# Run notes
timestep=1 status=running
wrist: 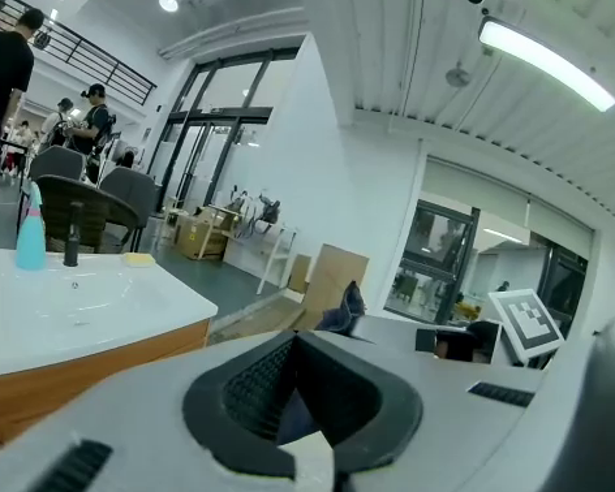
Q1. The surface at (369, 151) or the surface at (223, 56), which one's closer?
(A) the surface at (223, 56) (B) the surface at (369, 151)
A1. B

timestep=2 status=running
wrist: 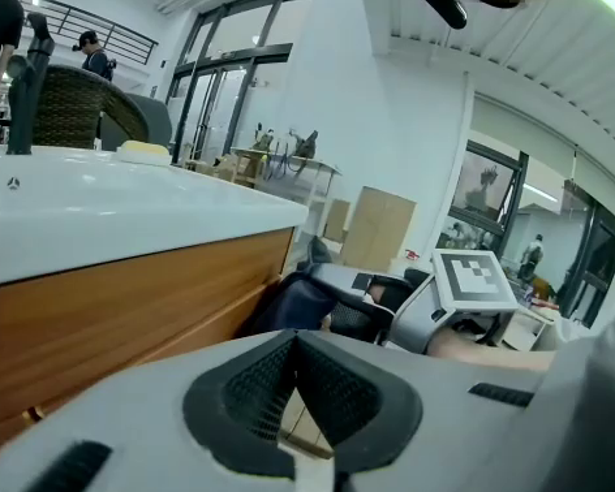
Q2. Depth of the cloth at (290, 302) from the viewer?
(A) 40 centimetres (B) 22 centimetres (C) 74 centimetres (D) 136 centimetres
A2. B

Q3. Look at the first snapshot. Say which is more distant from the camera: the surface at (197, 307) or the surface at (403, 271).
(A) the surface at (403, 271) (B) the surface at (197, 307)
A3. A

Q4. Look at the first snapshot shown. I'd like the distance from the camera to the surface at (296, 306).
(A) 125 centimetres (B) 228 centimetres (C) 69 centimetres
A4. B

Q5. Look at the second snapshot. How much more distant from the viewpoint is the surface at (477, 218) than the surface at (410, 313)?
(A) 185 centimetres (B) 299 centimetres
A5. A

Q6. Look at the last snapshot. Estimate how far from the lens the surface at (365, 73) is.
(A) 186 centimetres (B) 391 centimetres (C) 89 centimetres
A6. A

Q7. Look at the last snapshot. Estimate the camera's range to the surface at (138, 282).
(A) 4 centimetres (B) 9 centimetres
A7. B

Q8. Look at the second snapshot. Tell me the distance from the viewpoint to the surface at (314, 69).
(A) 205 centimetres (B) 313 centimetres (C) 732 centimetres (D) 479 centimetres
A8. A

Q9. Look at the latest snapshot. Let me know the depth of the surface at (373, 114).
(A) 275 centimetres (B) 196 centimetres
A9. B

